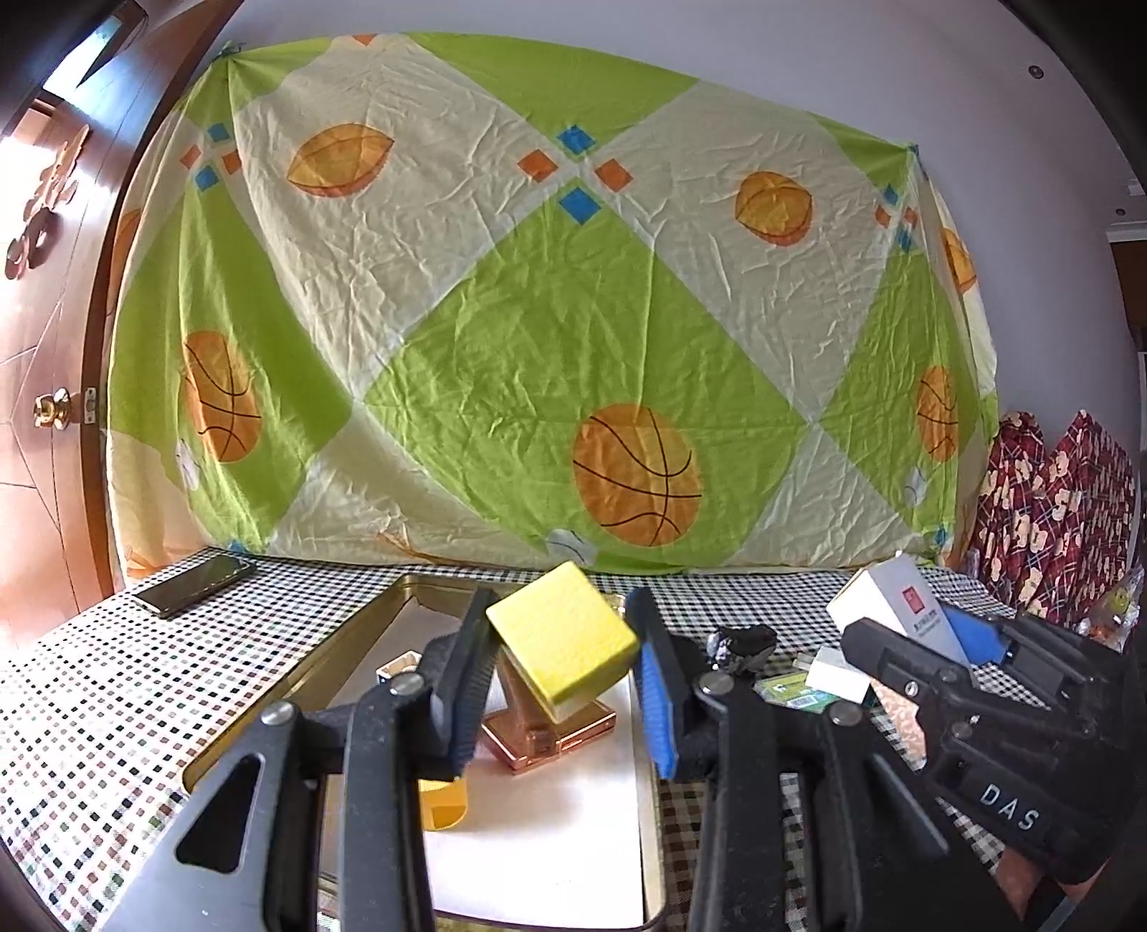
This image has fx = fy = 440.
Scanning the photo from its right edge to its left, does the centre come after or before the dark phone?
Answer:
before
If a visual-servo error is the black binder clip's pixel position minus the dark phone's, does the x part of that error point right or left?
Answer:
right
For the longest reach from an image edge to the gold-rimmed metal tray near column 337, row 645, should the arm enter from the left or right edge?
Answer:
right
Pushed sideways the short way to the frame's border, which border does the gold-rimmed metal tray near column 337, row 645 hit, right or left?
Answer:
left
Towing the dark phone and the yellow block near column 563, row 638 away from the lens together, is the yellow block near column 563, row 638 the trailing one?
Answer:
yes
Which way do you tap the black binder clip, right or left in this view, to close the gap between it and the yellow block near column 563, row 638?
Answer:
left
